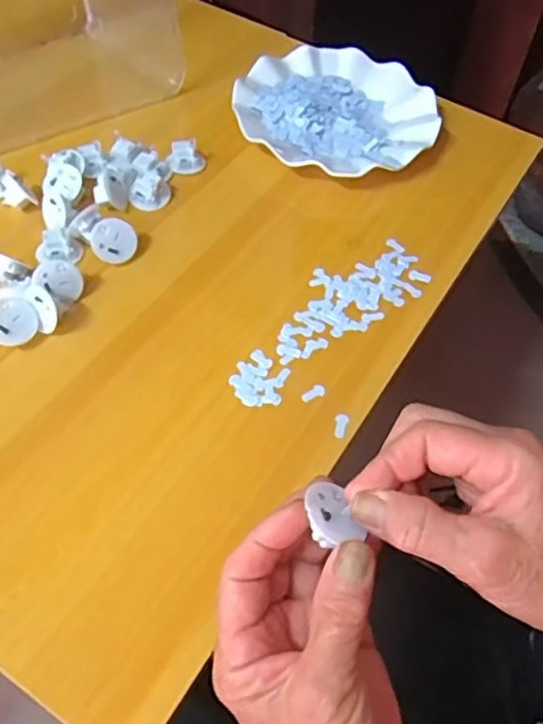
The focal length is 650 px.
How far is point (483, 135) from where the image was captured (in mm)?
610

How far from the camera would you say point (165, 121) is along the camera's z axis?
0.58 meters

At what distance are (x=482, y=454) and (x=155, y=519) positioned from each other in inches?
7.76

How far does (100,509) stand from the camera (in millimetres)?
379

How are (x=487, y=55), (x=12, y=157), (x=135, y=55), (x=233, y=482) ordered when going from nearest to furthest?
(x=233, y=482)
(x=12, y=157)
(x=135, y=55)
(x=487, y=55)

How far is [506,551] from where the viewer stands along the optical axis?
0.26 meters

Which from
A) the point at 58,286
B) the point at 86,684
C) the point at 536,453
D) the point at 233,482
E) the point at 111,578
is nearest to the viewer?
the point at 536,453

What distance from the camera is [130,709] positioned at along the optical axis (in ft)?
1.05

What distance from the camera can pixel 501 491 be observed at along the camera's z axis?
0.27 metres

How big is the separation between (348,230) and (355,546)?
0.31 m

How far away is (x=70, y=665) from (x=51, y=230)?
294 mm

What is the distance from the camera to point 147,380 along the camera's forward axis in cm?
42.7

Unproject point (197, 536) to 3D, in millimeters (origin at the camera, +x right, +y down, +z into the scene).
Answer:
(-42, 100, 377)

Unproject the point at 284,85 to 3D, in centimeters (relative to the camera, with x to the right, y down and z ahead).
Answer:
(1.4, -26.3, 60.6)

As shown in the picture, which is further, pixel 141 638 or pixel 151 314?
pixel 151 314

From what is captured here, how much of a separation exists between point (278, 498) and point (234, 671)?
0.12m

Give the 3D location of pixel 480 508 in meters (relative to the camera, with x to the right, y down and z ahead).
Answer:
(0.090, 0.062, 0.274)

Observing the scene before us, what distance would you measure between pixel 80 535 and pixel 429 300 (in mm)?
290

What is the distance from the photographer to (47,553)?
36.2 centimetres

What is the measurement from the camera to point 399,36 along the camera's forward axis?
1.14 m

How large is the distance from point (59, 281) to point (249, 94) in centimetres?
26.4

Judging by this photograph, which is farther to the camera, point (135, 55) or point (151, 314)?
point (135, 55)
